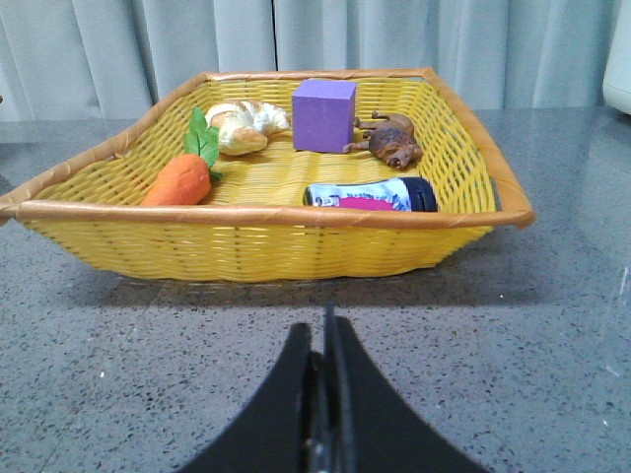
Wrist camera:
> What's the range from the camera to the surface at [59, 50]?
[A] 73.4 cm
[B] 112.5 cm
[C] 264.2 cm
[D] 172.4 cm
A
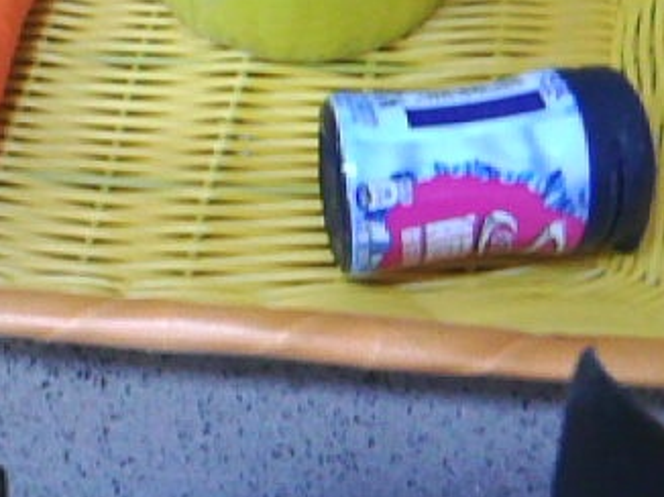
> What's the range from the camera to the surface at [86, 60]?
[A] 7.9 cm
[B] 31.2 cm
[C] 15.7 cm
B
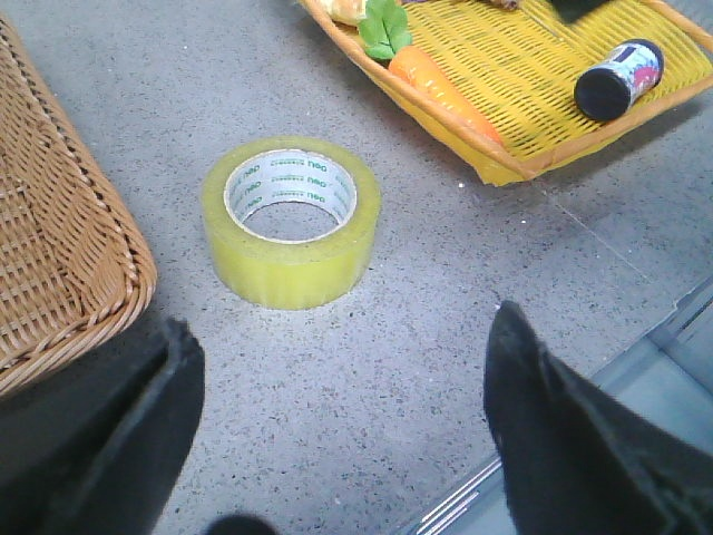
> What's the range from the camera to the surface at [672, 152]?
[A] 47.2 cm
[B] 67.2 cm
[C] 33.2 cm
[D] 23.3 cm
A
